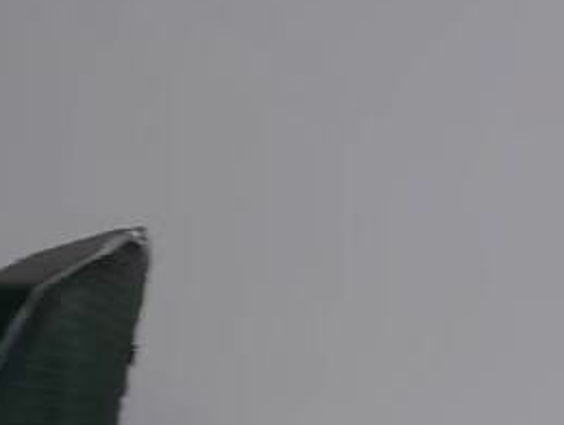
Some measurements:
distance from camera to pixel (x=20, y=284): 3 in.
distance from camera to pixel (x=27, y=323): 3 in.
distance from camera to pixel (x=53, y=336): 3 in.
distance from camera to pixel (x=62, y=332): 3 in.
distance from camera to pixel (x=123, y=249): 4 in.
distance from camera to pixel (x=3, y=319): 3 in.
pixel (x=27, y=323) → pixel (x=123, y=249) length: 1 in.
